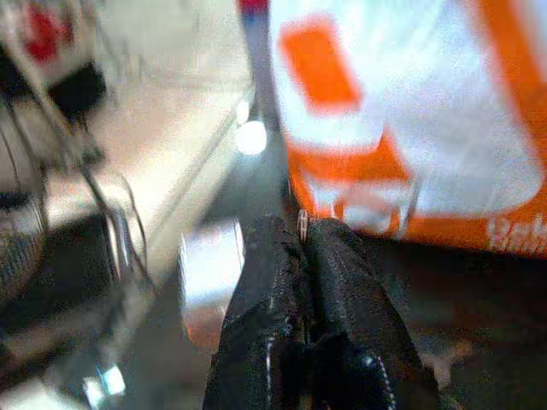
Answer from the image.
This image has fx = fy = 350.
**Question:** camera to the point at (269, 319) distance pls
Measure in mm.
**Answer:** 59 millimeters

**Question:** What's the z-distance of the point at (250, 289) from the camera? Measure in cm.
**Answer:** 6.6 centimeters

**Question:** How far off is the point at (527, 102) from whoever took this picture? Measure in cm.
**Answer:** 17.8 centimeters

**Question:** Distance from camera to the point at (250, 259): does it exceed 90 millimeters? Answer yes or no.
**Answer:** No

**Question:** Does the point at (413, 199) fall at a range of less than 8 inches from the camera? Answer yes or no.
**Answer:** No

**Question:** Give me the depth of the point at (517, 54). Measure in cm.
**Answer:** 16.6 centimeters

